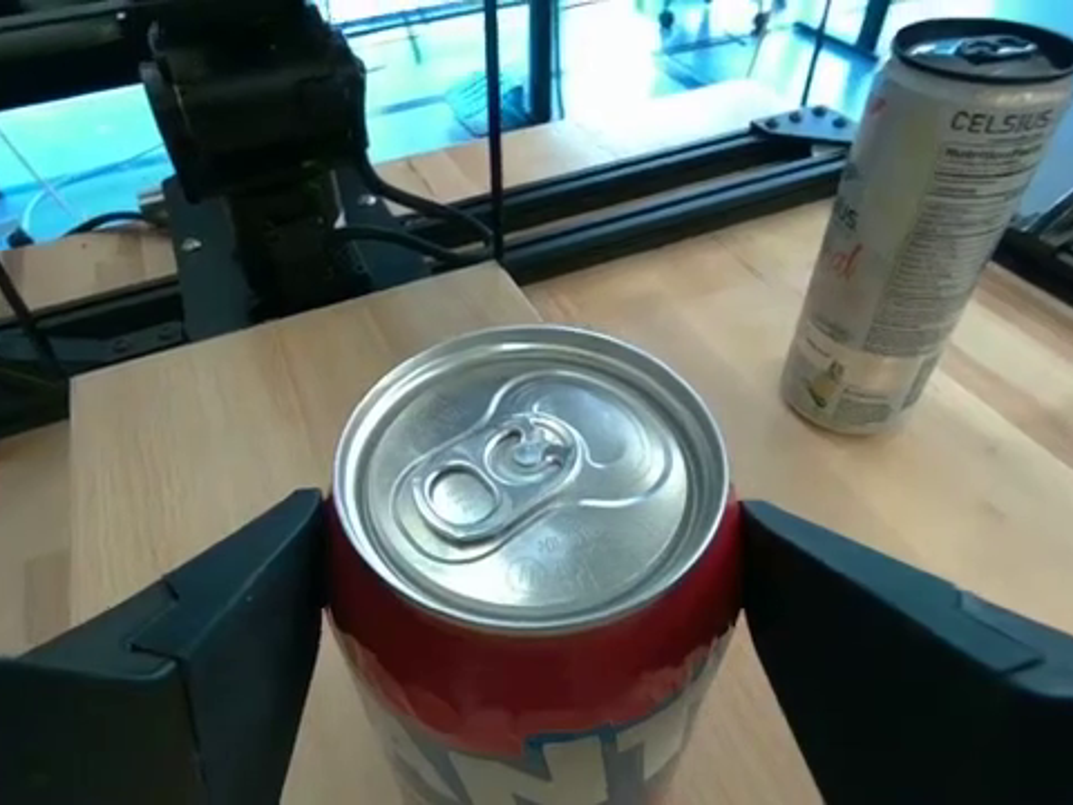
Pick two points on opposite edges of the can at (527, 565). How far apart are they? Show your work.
Actual size ≈ 5.4 cm
Endpoints: (329, 565), (738, 565)
Size in pixels = 738 - 329 = 409 px
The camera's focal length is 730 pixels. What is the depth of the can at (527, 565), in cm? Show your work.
Depth = focal length · actual size / size in pixels = 730 · 5.4 / 409 = 9.6 cm
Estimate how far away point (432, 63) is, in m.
2.837
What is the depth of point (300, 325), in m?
0.336
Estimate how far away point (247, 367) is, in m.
0.316
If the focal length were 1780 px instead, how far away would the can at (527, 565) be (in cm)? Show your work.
Depth = focal length · actual size / size in pixels = 1780 · 5.4 / 409 = 23.5 cm
